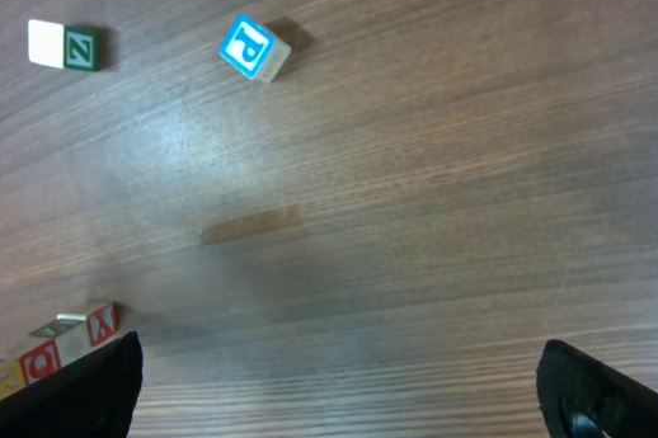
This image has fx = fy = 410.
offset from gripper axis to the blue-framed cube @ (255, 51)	5.4 centimetres left, 5.4 centimetres up.
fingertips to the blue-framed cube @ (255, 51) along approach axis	20.3 centimetres.
